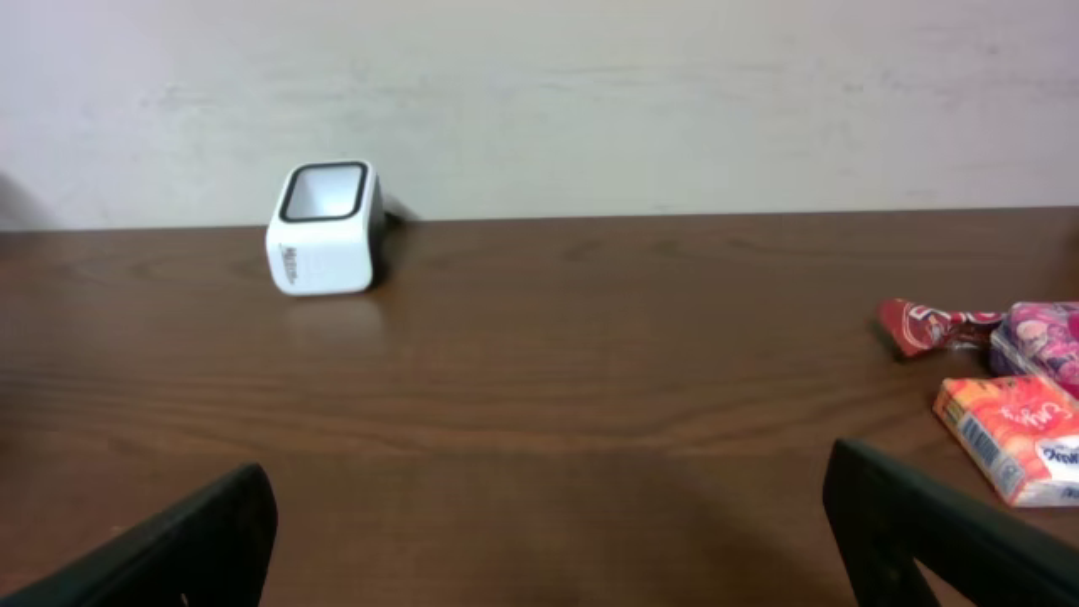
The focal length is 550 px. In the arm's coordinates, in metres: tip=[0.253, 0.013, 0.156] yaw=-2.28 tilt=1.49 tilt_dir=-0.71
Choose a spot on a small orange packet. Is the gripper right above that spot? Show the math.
Small orange packet: pixel (1009, 415)
Spot straight below the gripper: below the image
Error right in the image ≈ 0.249 m
Error up in the image ≈ 0.160 m
Image right, in the arm's axes = (cos(yaw), sin(yaw)) = (cos(-2.28), sin(-2.28)) = (-0.651, -0.759)
Image up, in the arm's axes = (-sin(yaw), cos(yaw)) = (0.759, -0.651)
Move = error right × image right + error up × image up = 0.249 × (-0.651, -0.759) + 0.160 × (0.759, -0.651) = (-0.041, -0.293) m
Target = tip + move = (0.253, 0.013) + (-0.041, -0.293) = (0.212, -0.280) m
Length of the move = √((-0.041)² + (-0.293)²) = 0.296 m
Lined up (within 0.02 m)? 0.296 ≥ 0.02, so no
